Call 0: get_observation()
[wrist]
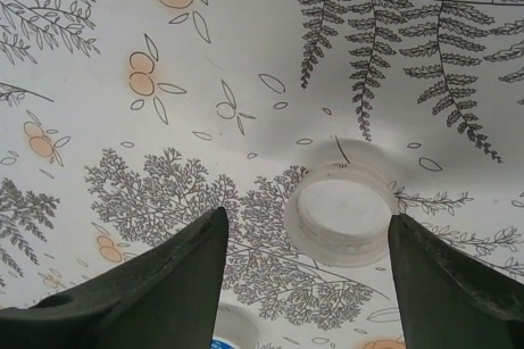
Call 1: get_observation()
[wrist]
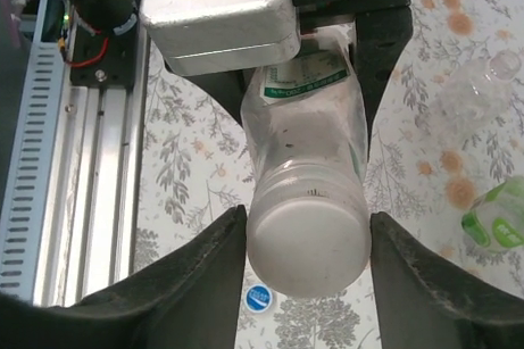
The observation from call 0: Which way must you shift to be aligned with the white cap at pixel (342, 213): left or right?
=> The white cap at pixel (342, 213) lies to the gripper's right.
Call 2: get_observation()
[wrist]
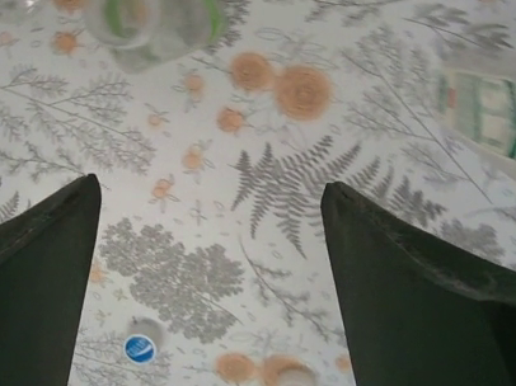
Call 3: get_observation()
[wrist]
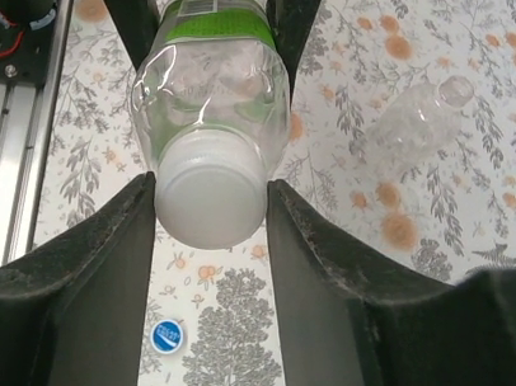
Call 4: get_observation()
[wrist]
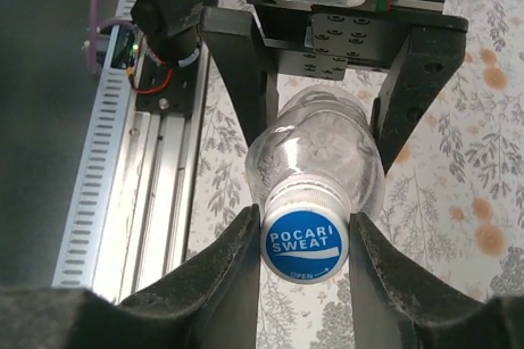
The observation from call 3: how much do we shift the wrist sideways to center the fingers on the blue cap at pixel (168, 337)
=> The side offset from the fingertips to the blue cap at pixel (168, 337) works out to 4.0 centimeters to the left.
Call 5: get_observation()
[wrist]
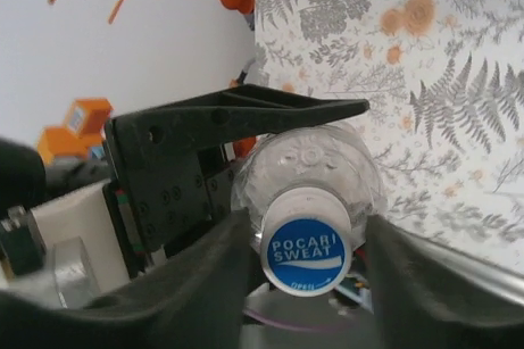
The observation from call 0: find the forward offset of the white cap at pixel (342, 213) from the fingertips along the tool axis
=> Moving straight along its axis, the tool tip reaches the level of the white cap at pixel (342, 213) after 1.3 centimeters.
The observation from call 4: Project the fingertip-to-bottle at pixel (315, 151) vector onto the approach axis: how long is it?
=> Looking down the gripper's axis, the fingertips are behind the bottle at pixel (315, 151) by 3.6 centimeters.
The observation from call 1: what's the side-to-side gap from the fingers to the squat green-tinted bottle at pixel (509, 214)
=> Laterally, the squat green-tinted bottle at pixel (509, 214) lies away from the gripper tips by 19.2 centimeters to the right.
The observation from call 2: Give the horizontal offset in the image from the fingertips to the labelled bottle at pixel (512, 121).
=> Lining my fingers up with the labelled bottle at pixel (512, 121) takes a sideways move of 14.6 centimeters to the right.
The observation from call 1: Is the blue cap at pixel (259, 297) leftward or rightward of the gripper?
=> Relative to my fingers, the blue cap at pixel (259, 297) is on my left.
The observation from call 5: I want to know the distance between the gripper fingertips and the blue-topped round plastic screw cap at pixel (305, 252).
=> The straight-line distance between the gripper tips and the blue-topped round plastic screw cap at pixel (305, 252) is 1.1 centimeters.
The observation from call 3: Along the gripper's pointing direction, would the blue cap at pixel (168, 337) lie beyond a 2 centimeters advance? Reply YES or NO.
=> YES
